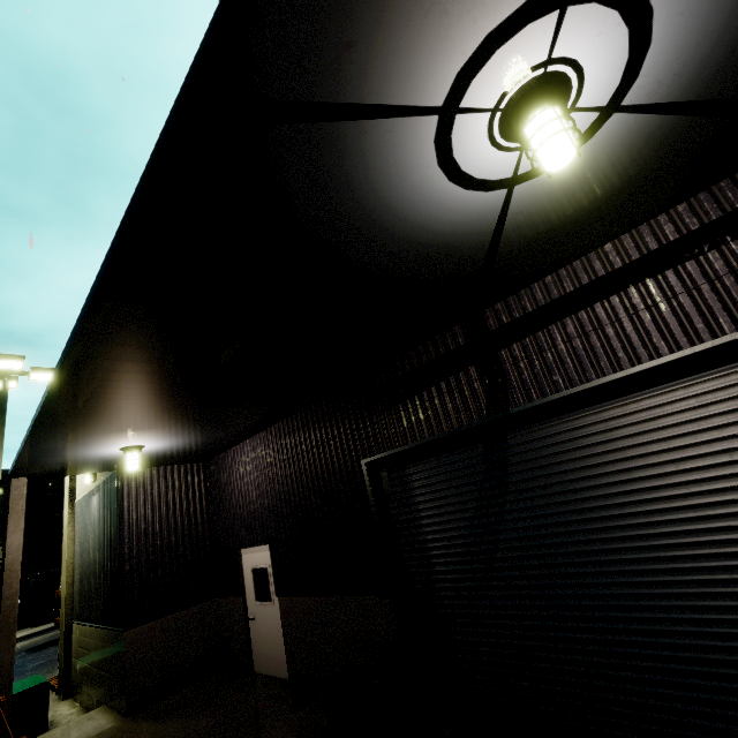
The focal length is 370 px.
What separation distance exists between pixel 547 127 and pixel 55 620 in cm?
1891

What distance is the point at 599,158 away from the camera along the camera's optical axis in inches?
109

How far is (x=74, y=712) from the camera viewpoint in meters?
9.41

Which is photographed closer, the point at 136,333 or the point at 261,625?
the point at 136,333

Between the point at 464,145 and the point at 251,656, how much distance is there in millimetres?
10189

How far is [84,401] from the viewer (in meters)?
4.71

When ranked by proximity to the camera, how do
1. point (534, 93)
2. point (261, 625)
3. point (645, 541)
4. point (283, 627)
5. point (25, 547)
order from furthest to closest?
point (25, 547) → point (261, 625) → point (283, 627) → point (645, 541) → point (534, 93)

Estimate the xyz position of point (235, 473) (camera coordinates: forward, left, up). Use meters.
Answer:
(9.13, 3.30, -2.58)

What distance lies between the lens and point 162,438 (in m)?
7.11

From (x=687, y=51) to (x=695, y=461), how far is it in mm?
3383

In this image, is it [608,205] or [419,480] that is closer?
[608,205]

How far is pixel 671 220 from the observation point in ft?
12.0

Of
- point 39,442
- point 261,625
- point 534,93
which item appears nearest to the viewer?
point 534,93

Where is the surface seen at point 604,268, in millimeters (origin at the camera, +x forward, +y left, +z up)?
(4012, -2564, 1097)

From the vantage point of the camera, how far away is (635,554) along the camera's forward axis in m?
3.85

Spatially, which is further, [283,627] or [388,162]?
[283,627]

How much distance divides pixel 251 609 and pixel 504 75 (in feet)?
32.9

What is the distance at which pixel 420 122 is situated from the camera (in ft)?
7.09

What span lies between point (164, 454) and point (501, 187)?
28.2 ft

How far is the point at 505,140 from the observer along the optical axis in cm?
242

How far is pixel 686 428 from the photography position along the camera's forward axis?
12.0ft

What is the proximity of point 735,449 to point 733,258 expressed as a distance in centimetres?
174

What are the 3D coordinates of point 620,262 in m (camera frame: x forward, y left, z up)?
(3.91, -2.67, 1.13)
